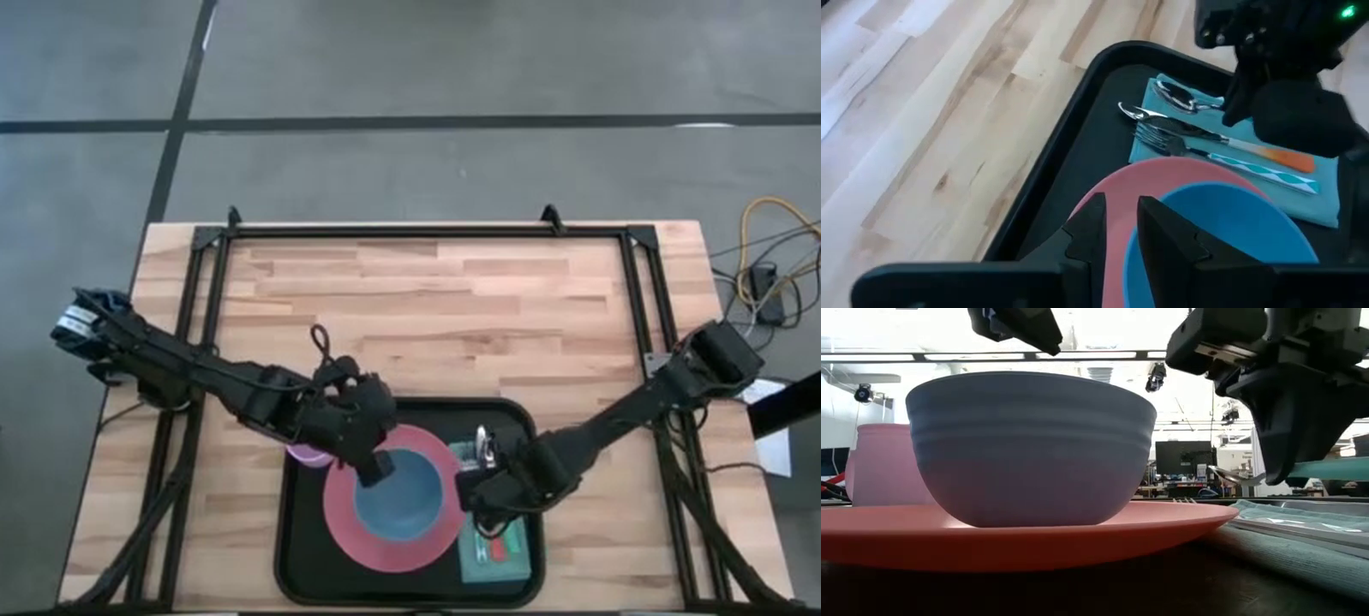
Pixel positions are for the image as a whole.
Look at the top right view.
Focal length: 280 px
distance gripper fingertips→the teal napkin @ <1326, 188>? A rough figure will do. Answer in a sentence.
The distance separating the teal napkin @ <1326, 188> from the fingertips is 32 cm.
